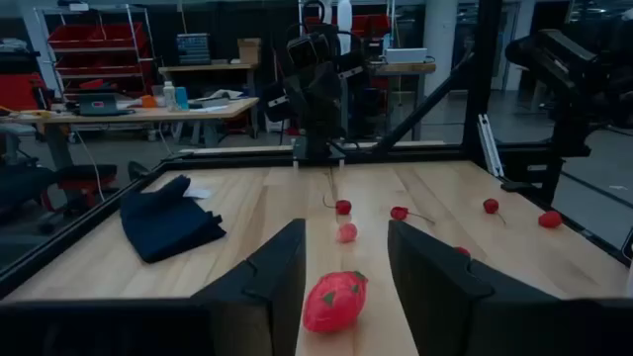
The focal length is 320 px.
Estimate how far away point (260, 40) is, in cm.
458.1
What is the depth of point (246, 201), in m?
0.587
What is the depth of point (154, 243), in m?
0.434
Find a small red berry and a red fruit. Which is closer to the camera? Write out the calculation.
Small red berry: pixel (491, 204), depth ≈ 50.8 cm
Red fruit: pixel (334, 302), depth ≈ 28.3 cm
Compare the depths: 28.3 < 50.8
Answer: red fruit
